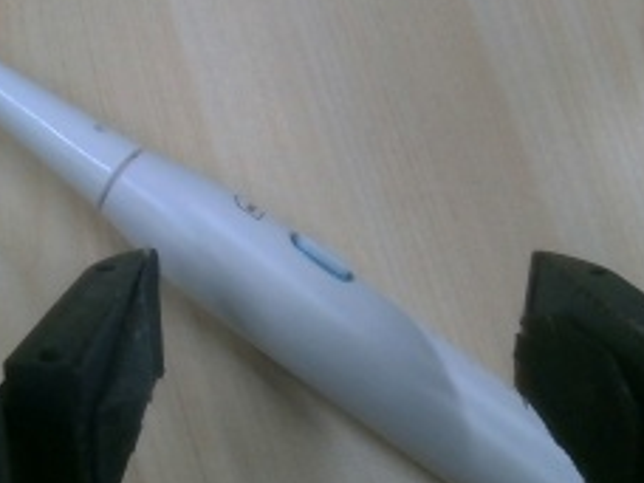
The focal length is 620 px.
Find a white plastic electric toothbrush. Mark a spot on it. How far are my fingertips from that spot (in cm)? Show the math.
Where the fingertips would meet: at (332, 284), depth ~ 11.2 cm
White plastic electric toothbrush: at (275, 283), depth ~ 12.4 cm
Forward = object depth - fingertip depth = 12.4 - 11.2 = 1.2 cm
Right of the fingertips ~ -1.1 cm
Down from the fingertips ~ 0.1 cm
Distance = sqrt(forward**2 + right**2 + down**2) = sqrt(1.2**2 + (-1.1)**2 + 0.1**2) = 1.6 cm
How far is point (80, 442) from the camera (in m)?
0.07
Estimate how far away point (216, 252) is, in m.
0.12
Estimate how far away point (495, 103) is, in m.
0.17
